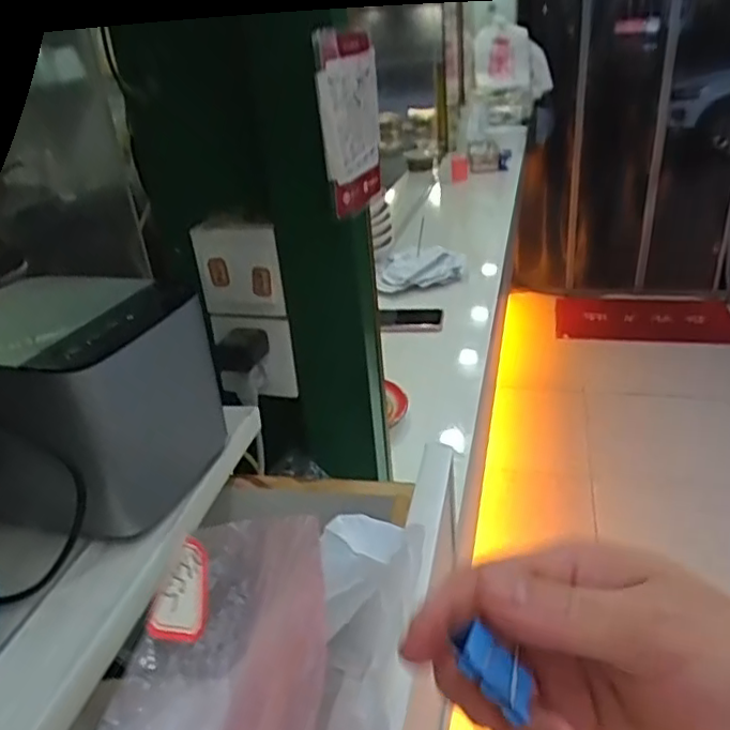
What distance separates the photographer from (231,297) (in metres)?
0.632

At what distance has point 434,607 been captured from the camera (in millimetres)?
250

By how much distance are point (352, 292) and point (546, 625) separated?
0.425m

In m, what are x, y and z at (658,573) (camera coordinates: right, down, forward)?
(0.109, 0.077, 0.243)

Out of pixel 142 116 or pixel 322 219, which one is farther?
pixel 142 116

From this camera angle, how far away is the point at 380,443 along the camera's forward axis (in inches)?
27.45

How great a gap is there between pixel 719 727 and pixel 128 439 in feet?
1.033

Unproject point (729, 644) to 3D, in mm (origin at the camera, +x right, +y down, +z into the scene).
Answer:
(122, 94, 220)

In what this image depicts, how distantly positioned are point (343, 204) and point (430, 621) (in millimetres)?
390

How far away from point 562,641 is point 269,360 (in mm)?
474

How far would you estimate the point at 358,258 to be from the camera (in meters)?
0.596

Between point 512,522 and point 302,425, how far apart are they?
1.520 meters

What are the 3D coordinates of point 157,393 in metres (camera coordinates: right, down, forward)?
(-0.129, 0.018, 0.408)

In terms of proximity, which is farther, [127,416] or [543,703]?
[127,416]

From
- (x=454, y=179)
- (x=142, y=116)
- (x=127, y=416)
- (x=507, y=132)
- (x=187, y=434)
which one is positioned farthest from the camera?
(x=507, y=132)

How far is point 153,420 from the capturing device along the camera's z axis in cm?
40.6

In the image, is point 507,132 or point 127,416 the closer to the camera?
point 127,416

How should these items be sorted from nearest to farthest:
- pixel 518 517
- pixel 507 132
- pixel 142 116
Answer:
pixel 142 116 → pixel 518 517 → pixel 507 132

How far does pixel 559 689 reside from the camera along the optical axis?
0.257m

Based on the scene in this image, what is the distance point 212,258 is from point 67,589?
1.117ft

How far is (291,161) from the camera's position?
55.9 cm

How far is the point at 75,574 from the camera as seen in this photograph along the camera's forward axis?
37.8 centimetres

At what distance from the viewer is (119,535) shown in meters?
0.387
